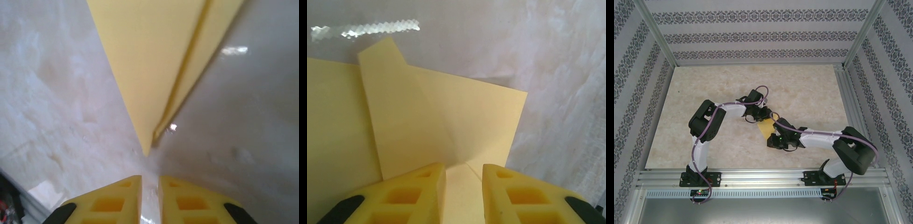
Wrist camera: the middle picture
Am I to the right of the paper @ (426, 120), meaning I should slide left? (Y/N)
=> Y
